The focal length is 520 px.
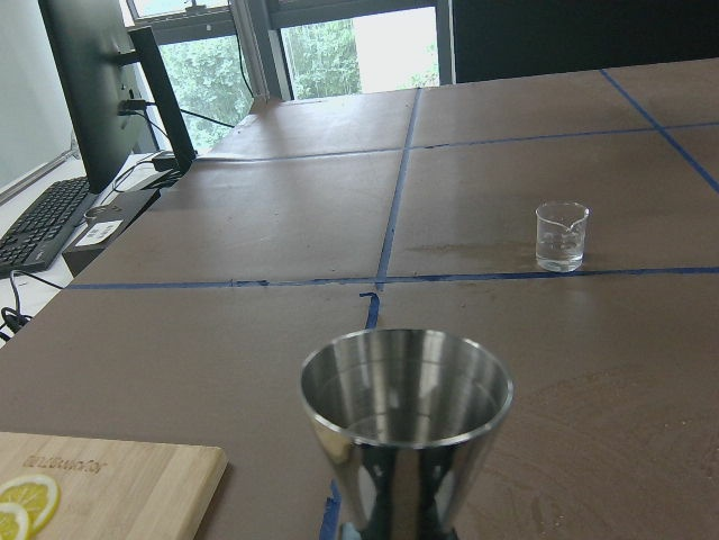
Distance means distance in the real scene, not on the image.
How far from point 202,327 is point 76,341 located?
13.6 cm

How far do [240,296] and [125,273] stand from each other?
185mm

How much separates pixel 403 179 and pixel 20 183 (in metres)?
1.08

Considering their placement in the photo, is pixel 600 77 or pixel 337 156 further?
pixel 600 77

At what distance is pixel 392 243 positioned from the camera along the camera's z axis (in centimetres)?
63.0

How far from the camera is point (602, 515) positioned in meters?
0.32

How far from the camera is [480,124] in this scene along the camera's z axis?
0.95 metres

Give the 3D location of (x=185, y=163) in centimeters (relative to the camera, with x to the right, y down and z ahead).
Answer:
(-35.4, -22.2, 106.3)

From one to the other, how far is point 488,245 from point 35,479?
477mm

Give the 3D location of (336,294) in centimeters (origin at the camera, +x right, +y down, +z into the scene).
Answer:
(-2.5, 2.3, 55.7)

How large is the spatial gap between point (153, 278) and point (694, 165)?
71.5cm

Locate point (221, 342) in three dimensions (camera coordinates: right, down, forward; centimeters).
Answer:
(-13.6, 6.9, 51.5)

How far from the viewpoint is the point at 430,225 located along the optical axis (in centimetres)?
65.5

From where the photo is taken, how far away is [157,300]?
595 millimetres

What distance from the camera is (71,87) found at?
0.74 metres

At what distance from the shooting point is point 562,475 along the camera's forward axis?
0.34 m

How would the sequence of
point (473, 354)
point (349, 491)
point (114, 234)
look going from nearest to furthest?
point (349, 491) → point (473, 354) → point (114, 234)

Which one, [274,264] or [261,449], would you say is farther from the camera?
[274,264]

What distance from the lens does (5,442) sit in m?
0.41

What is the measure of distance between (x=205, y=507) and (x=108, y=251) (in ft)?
1.56

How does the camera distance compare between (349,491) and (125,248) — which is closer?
(349,491)

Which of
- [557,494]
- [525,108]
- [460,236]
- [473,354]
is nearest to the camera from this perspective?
[473,354]

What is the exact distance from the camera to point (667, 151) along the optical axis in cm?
74.0
